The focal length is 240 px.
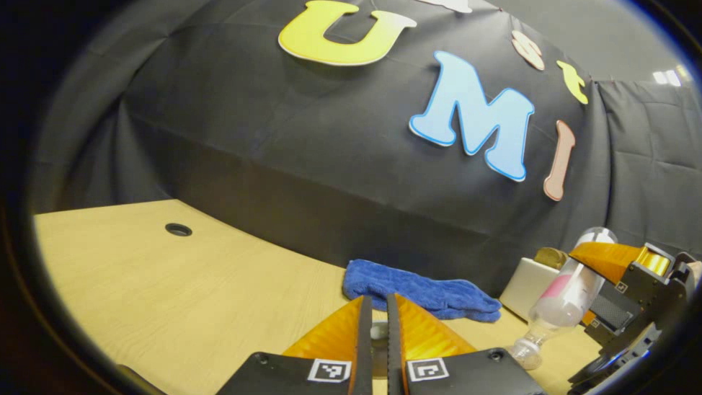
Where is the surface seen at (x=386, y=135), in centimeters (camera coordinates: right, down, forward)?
(8.2, -16.7, 51.9)

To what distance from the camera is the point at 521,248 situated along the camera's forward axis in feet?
1.793

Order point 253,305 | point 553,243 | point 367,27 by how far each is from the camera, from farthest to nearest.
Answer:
point 553,243 → point 367,27 → point 253,305

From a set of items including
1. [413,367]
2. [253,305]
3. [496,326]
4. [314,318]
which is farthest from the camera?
[496,326]

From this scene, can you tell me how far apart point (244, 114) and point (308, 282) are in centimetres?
45.3

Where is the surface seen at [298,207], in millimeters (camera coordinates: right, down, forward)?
(-122, 25, 524)

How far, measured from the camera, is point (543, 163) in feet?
1.769

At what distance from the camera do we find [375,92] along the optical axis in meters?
0.512

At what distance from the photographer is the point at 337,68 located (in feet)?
1.636

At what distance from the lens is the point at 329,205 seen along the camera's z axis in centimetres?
52.5

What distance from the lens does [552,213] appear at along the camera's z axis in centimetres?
54.6

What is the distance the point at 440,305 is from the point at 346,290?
0.190m

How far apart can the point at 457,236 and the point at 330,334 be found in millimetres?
531

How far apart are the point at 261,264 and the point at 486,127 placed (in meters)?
0.667

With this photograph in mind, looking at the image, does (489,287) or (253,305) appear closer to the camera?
(253,305)

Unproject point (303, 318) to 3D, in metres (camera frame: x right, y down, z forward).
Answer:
(-0.072, 0.190, 0.277)

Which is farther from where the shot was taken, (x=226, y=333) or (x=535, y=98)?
(x=535, y=98)

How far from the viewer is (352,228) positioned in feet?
1.748

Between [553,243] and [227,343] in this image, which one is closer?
[227,343]

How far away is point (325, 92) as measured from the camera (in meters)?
0.501

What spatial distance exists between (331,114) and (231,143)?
0.254 meters

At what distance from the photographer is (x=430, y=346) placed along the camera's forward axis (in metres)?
0.075

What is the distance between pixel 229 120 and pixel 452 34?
0.743m
